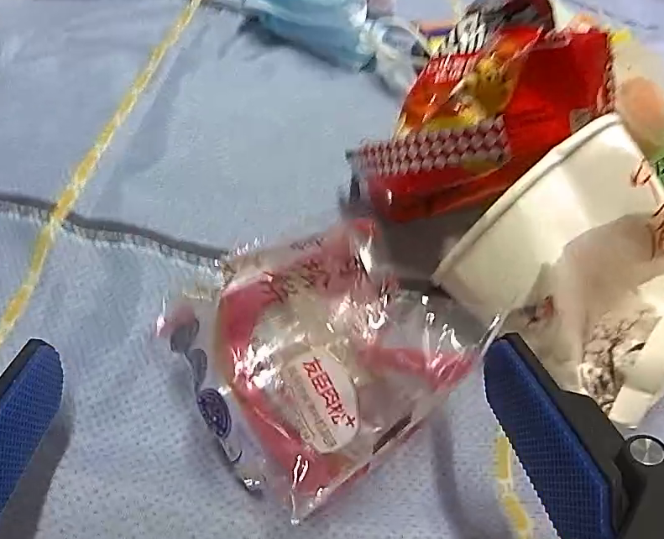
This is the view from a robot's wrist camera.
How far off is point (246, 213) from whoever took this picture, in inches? 6.9
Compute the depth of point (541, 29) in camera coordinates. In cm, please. 14.6
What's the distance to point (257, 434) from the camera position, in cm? 10.9
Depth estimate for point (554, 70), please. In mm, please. 151
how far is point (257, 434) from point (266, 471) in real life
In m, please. 0.010
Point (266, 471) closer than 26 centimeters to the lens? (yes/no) yes
